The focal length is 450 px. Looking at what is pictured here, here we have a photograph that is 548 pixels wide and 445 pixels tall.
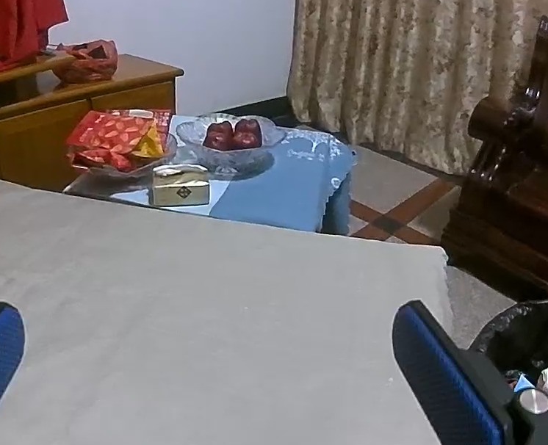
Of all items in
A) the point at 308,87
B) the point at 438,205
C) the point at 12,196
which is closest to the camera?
the point at 12,196

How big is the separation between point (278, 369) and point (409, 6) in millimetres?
2234

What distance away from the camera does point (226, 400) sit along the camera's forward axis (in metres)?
0.53

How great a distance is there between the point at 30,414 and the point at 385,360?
1.558 ft

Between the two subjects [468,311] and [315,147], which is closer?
[315,147]

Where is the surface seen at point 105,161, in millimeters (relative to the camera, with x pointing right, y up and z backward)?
(-357, 129, -909)

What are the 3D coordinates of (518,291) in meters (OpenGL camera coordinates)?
(0.906, -0.264, -1.478)

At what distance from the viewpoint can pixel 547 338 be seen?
657mm

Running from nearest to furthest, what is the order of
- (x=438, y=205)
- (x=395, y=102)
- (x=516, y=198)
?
(x=516, y=198)
(x=438, y=205)
(x=395, y=102)

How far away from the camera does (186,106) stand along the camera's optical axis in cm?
236.9

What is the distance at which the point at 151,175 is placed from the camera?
0.94 metres

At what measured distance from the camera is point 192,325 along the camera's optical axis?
64.1 centimetres

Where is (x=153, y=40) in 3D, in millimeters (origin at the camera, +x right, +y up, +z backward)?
(-575, 891, -2034)

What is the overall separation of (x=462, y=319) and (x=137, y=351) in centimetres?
116.9

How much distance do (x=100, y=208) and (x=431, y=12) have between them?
2.06 metres

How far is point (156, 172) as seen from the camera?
35.85 inches

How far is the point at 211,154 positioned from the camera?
1036 millimetres

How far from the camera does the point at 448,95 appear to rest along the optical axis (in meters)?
2.27

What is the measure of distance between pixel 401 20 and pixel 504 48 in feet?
1.99

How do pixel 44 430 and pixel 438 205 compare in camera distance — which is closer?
pixel 44 430

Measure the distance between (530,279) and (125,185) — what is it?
134.4 cm

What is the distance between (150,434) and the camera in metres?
0.48

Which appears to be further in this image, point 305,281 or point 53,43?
point 53,43
